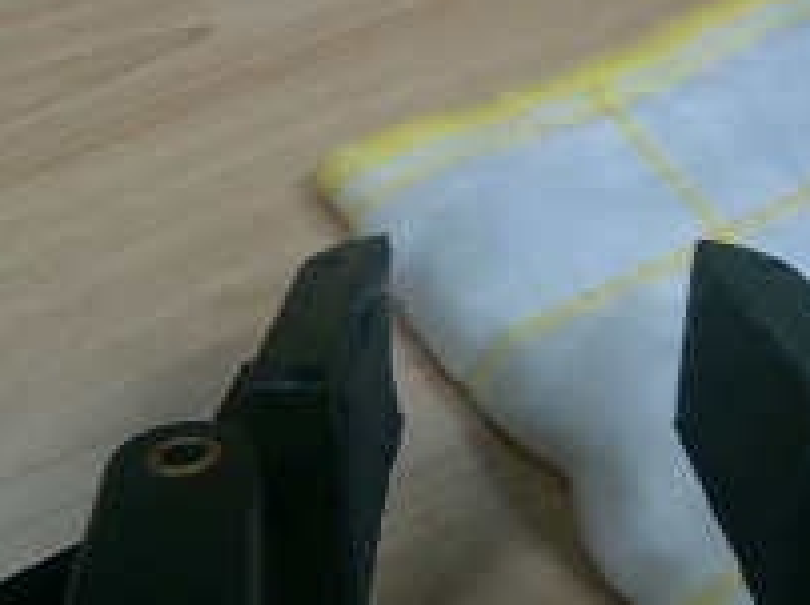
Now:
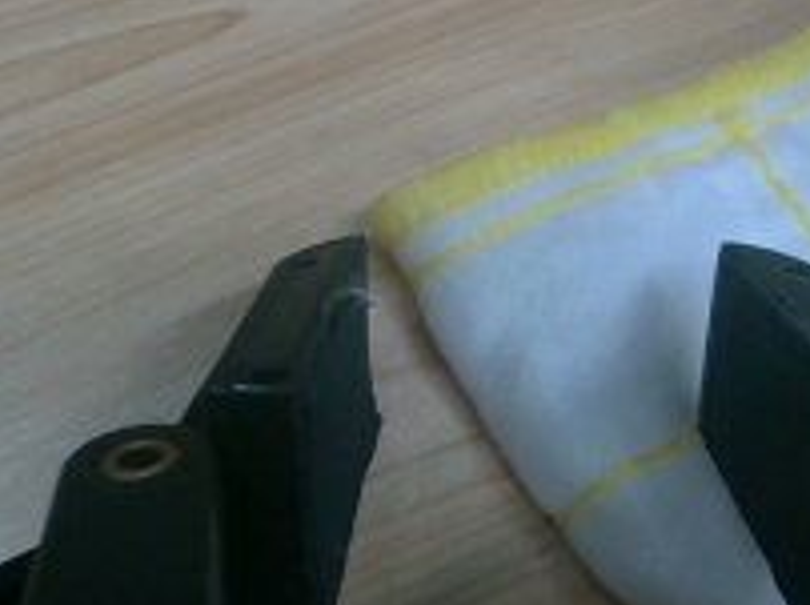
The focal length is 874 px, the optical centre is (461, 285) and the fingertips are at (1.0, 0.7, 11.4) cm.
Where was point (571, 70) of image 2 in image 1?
[474, 63]
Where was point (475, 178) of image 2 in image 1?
[391, 140]
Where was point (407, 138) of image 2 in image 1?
[343, 118]
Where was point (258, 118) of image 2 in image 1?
[225, 107]
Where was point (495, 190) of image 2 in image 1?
[407, 148]
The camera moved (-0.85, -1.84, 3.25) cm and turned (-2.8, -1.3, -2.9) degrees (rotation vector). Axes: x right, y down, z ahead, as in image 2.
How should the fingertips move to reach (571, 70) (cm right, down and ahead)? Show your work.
Same point in image 1: (474, 63)
Lens distortion: small
Corrected for the turn = (474, 63) rotated by (2.8, 1.3, 2.9) degrees = (507, 18)
Disparity in x = 507 - 571 = -64 px
Pixels from centre = 507 - 461 = 46 px
Depth = (focal length * move right - pixels from centre * move ahead) / disparity = (874 * (-0.85) - 46 * 3.25) / (-64) = (-742.9 - 149.5) / (-64) = -892.4 / (-64) = 13.9 cm
Right of the camera = (x - centre x) * depth / focal length = (571 - 461) * 13.9 / 874 = 1.7 cm
Down from the camera = (y - centre y) * depth / focal length = (70 - 285) * 13.9 / 874 = -3.4 cm
From the fingertips = (right, down, depth) - fingertips = (1.7, -3.4, 13.9) - (1.0, 0.7, 11.4) = (0.7, -4.1, 2.5) cm
If I closed now, would that point be between the fingertips? no
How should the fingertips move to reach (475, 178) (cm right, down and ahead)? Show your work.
Same point in image 1: (391, 140)
Lens distortion: small
Corrected for the turn = (391, 140) rotated by (2.8, 1.3, 2.9) degrees = (419, 93)
Disparity in y = 93 - 178 = -85 px
Pixels from centre = 93 - 285 = -192 px
Depth = (focal length * move down - pixels from centre * move ahead) / disparity = (874 * (-1.84) - (-192) * 3.25) / (-85) = (-1608.16 - (-624)) / (-85) = -984.16 / (-85) = 11.6 cm
Right of the camera = (x - centre x) * depth / focal length = (475 - 461) * 11.6 / 874 = 0.2 cm
Down from the camera = (y - centre y) * depth / focal length = (178 - 285) * 11.6 / 874 = -1.4 cm
From the fingertips = (right, down, depth) - fingertips = (0.2, -1.4, 11.6) - (1.0, 0.7, 11.4) = (-0.8, -2.1, 0.2) cm
If I closed now, would that point be between the fingertips? no
